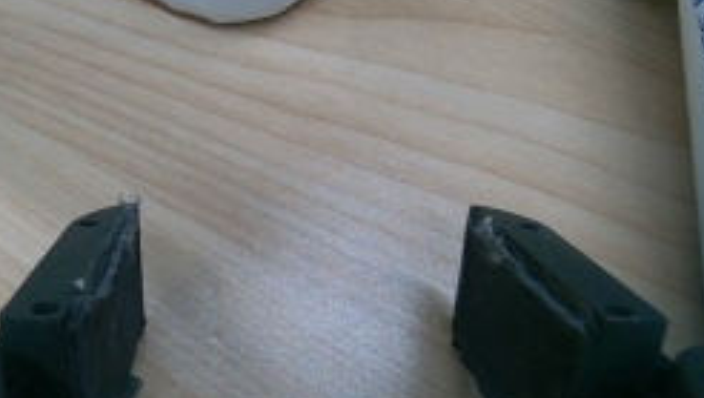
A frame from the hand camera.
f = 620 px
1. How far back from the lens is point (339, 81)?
around 13.8 centimetres
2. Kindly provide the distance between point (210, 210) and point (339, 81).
around 4.2 centimetres
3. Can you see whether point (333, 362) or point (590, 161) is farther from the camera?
point (590, 161)
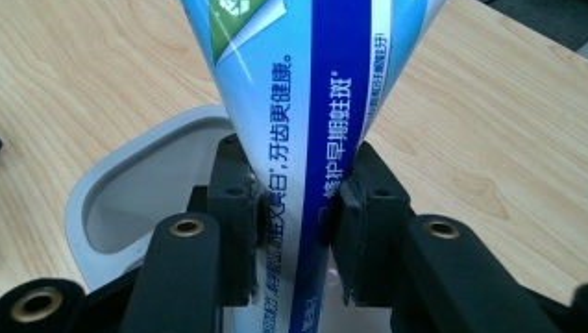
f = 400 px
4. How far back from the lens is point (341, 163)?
around 8.3 centimetres
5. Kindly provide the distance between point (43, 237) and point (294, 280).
around 20.8 centimetres
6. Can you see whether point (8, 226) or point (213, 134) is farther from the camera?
point (8, 226)
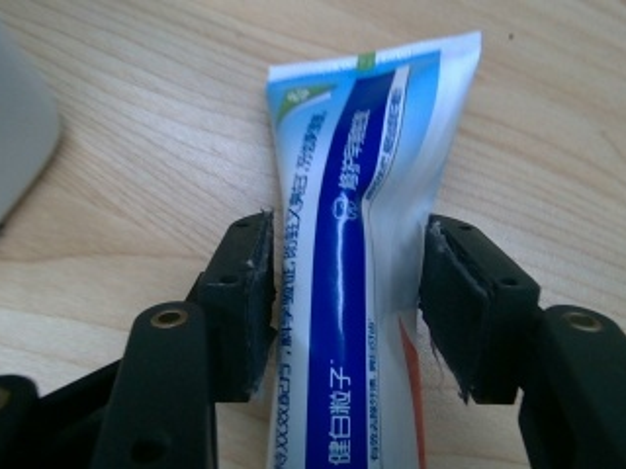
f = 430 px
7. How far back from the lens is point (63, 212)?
around 11.7 centimetres
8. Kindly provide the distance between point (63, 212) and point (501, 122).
around 13.6 centimetres
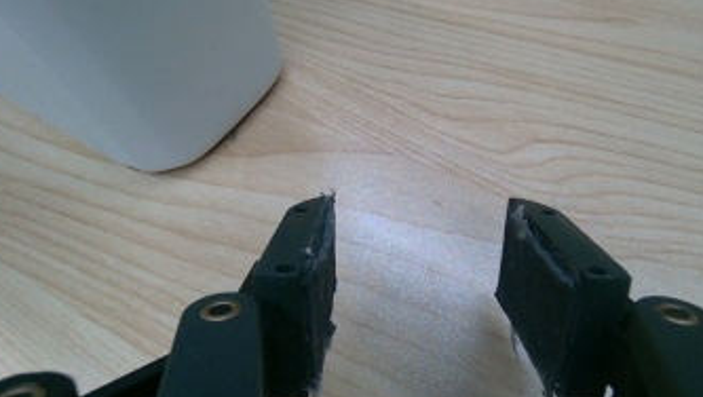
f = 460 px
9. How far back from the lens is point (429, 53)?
around 17.0 centimetres
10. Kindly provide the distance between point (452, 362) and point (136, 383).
around 7.1 centimetres
